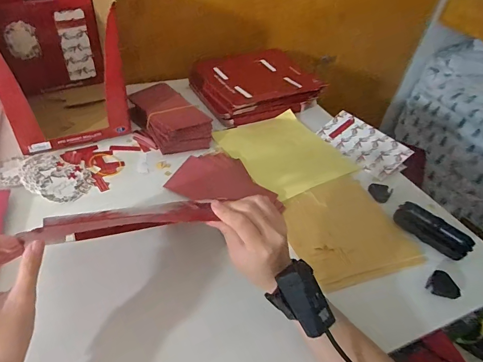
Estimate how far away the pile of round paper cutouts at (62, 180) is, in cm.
58.6
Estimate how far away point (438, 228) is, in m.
0.54
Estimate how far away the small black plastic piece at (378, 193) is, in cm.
63.2
